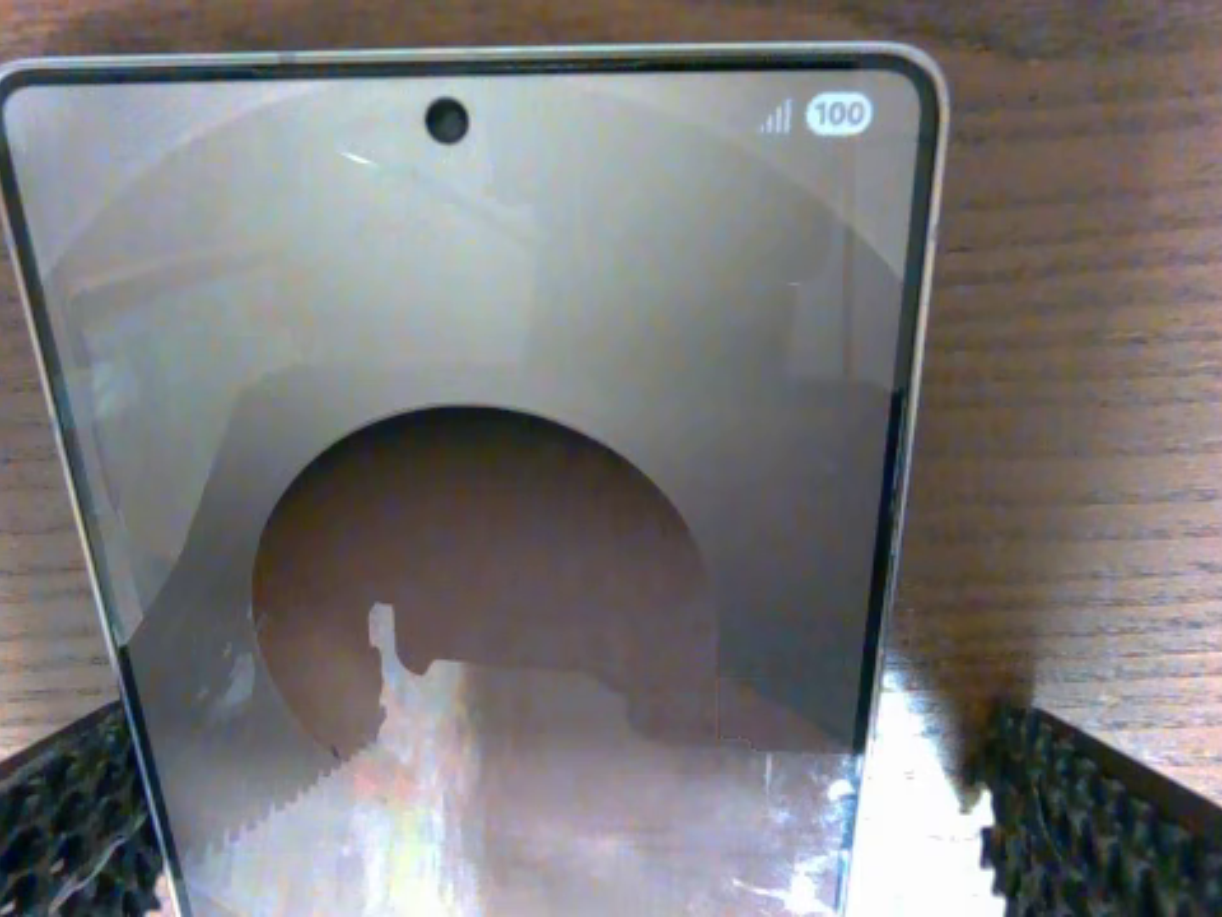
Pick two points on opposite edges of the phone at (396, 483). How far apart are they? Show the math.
Real size ≈ 8.6 cm
Edges: (69, 487), (904, 477)
Size in pixels = √((904 − 69)² + (487 − 477)²) = 835 px
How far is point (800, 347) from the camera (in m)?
0.08
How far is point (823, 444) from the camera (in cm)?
8.2
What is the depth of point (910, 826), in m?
0.10
